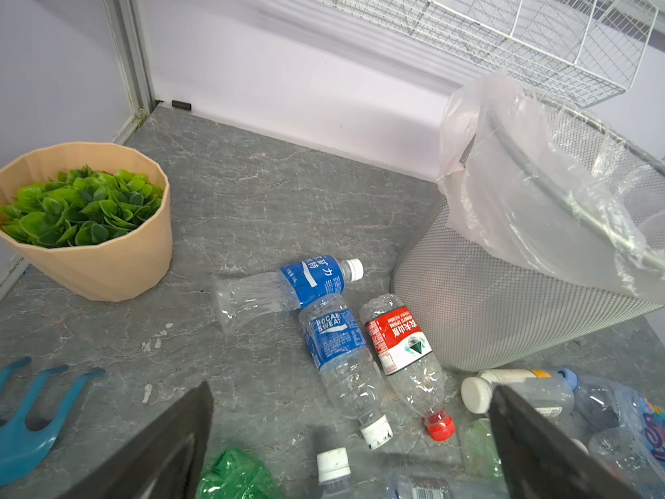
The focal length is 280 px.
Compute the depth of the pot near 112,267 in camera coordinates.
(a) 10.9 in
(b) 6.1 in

(a)

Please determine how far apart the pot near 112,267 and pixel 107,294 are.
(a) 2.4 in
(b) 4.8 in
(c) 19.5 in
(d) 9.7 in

(a)

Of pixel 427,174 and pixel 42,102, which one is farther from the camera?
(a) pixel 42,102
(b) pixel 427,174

(b)

